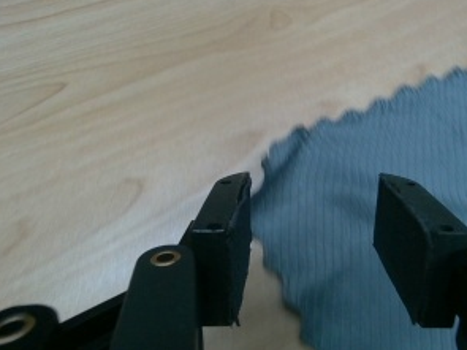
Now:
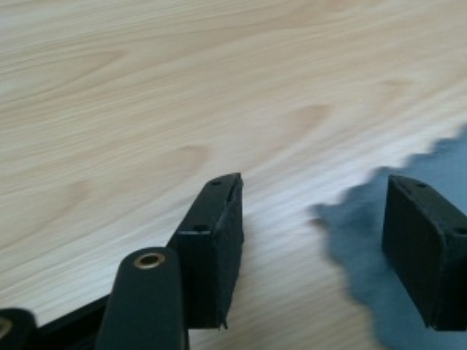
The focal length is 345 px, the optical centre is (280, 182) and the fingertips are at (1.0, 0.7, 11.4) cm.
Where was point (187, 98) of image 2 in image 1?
[129, 129]
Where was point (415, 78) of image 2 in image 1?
[350, 97]
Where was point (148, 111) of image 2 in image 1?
[91, 144]
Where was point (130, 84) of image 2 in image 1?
[74, 117]
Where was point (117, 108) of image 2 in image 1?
[62, 142]
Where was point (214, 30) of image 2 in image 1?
[157, 56]
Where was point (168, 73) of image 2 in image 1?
[111, 103]
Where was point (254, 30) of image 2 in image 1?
[195, 54]
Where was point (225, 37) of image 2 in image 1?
[167, 62]
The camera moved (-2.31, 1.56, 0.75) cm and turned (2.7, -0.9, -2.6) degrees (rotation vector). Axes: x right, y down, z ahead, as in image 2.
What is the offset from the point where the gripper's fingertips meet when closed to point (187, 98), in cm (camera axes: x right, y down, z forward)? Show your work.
Same point in image 1: (129, 129)
Lens distortion: small
Corrected for the turn = (129, 129) rotated by (-2.7, 0.9, 2.6) degrees = (139, 139)
Disparity in x = 139 - 187 = -48 px
Pixels from centre = 139 - 280 = -141 px
Depth = (focal length * move right - pixels from centre * move ahead) / disparity = (345 * (-2.31) - (-141) * 0.75) / (-48) = (-796.95 - (-105.75)) / (-48) = -691.2 / (-48) = 14.4 cm
Right of the camera = (x - centre x) * depth / focal length = (187 - 280) * 14.4 / 345 = -3.9 cm
Down from the camera = (y - centre y) * depth / focal length = (98 - 182) * 14.4 / 345 = -3.5 cm
Offset = (right, down, depth) - fingertips = (-3.9, -3.5, 14.4) - (1.0, 0.7, 11.4) = (-4.9, -4.2, 3.0) cm
If I closed now, would that point be between the fingertips? no
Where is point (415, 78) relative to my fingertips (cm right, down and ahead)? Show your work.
Same point in image 1: (350, 97)
Lens distortion: small
Corrected for the turn = (350, 97) rotated by (-2.7, 0.9, 2.6) degrees = (358, 117)
Disparity in x = 358 - 415 = -57 px
Pixels from centre = 358 - 280 = 78 px
Depth = (focal length * move right - pixels from centre * move ahead) / disparity = (345 * (-2.31) - 78 * 0.75) / (-57) = (-796.95 - 58.5) / (-57) = -855.45 / (-57) = 15.0 cm
Right of the camera = (x - centre x) * depth / focal length = (415 - 280) * 15.0 / 345 = 5.9 cm
Down from the camera = (y - centre y) * depth / focal length = (78 - 182) * 15.0 / 345 = -4.5 cm
Offset = (right, down, depth) - fingertips = (5.9, -4.5, 15.0) - (1.0, 0.7, 11.4) = (4.9, -5.2, 3.6) cm
If I closed now, would that point be between the fingertips? no
